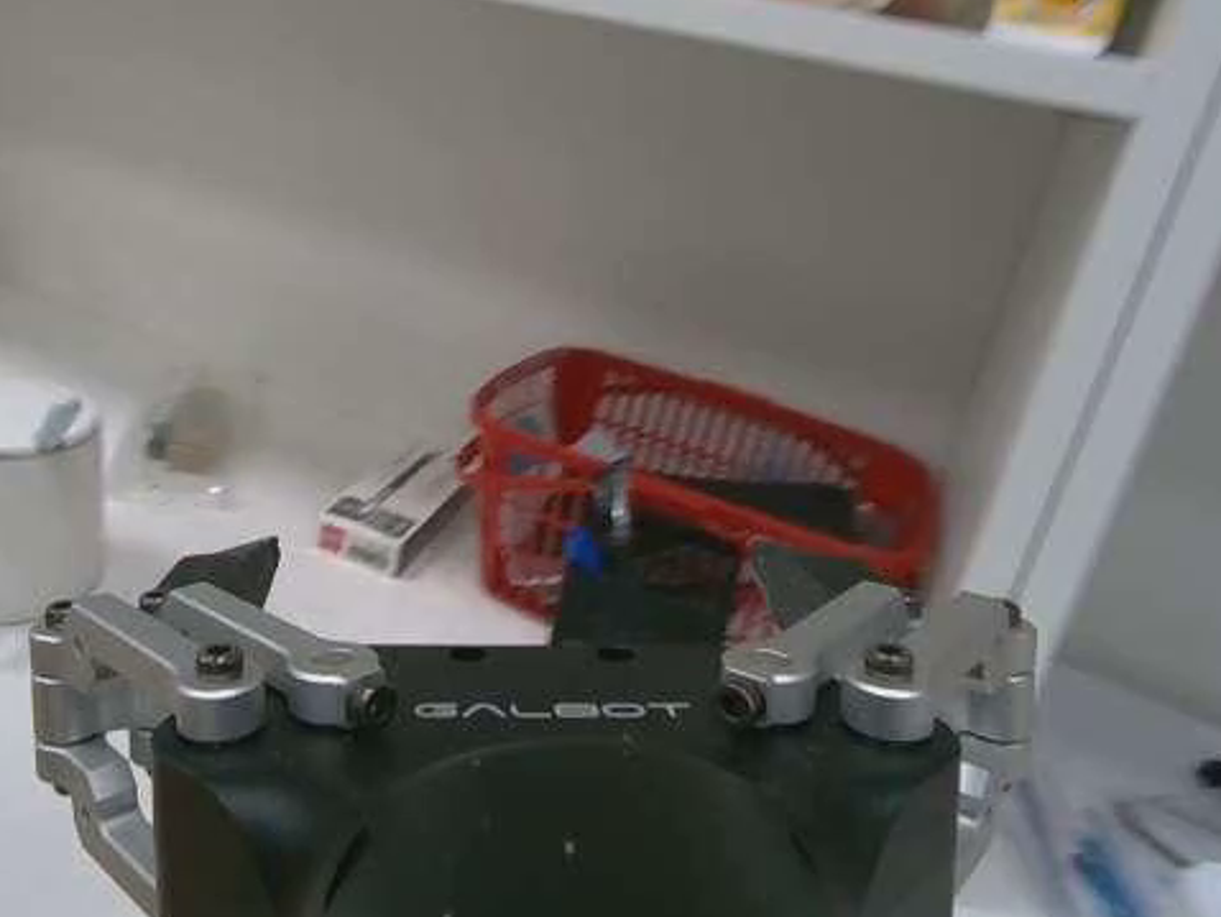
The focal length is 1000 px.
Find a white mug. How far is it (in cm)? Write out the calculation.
Position in the image: (6, 473)
Edges: (6, 384), (6, 621)
Size in the image = 621 - 384 = 237 px
True size ≈ 11.7 cm
Depth = focal length × true size / size in the image = 1000 × 11.7 / 237 = 49.4 cm
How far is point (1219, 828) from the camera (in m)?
0.43
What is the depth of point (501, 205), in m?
0.70
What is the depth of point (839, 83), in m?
0.59
